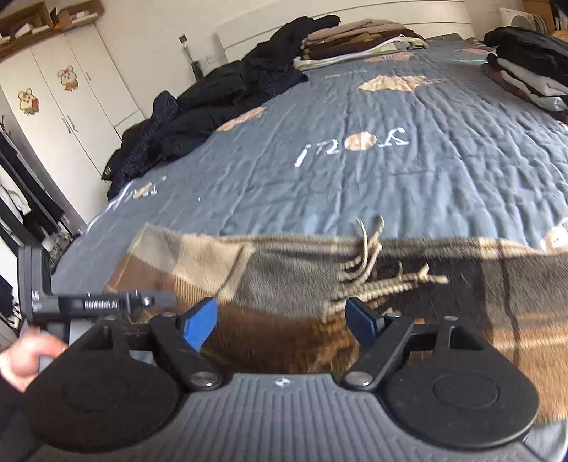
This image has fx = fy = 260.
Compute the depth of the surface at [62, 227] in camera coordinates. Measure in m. 1.544
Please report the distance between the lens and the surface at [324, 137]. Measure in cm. 48.5
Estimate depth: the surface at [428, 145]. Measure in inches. 13.9
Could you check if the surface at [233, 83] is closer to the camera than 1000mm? yes
